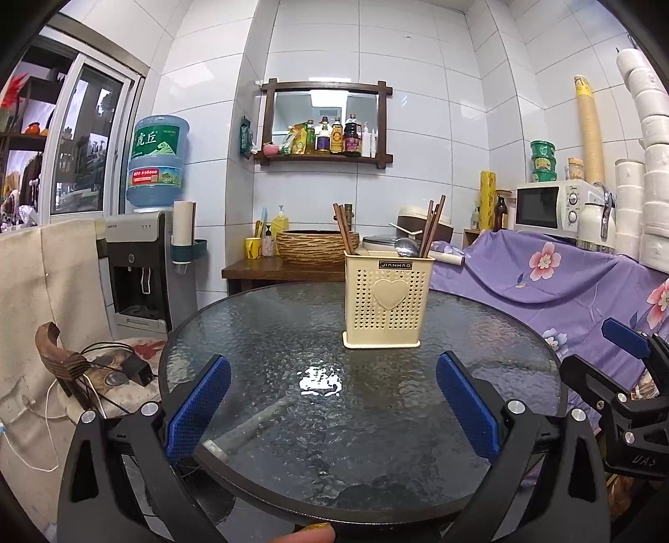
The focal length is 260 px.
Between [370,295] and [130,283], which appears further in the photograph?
[130,283]

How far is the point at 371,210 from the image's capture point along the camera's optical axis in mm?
1415

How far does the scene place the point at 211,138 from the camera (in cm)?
92.6

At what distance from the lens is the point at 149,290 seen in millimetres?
810

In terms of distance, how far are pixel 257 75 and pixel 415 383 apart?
5.320 ft

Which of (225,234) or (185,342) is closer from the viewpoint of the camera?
(185,342)

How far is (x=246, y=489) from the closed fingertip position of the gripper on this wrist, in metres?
0.15

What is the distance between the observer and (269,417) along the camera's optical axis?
0.25 m

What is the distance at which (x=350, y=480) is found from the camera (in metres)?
0.17

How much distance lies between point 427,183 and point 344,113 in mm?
644

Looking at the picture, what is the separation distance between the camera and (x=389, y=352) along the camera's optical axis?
40.7cm

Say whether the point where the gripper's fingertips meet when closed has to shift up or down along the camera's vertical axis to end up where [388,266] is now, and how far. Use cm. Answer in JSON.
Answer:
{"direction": "up", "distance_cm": 5.7}

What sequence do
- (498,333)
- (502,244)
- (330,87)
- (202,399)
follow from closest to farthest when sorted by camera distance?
(202,399), (498,333), (502,244), (330,87)

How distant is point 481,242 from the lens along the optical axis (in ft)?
3.85

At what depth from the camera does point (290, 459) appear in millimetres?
195

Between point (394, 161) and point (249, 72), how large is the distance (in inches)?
38.04

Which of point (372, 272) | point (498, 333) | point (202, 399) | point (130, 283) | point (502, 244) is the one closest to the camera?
point (202, 399)

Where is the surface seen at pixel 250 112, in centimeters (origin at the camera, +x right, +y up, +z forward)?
(-45.0, 91.0, 111.1)

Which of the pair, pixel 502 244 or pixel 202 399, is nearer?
pixel 202 399

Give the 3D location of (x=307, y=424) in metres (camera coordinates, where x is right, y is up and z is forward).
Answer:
(-0.028, -0.155, 0.245)

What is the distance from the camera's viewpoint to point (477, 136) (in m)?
1.29

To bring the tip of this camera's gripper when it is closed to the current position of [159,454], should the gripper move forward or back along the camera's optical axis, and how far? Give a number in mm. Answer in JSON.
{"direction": "back", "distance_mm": 82}

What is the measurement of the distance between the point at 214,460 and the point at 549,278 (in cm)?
104.2

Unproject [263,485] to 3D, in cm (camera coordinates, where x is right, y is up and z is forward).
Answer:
(-6.0, -17.4, 16.0)

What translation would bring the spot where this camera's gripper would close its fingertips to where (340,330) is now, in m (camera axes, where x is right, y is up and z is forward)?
(0.013, -0.062, 0.363)

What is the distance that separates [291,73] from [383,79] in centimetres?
57.0

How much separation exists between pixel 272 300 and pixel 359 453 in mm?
494
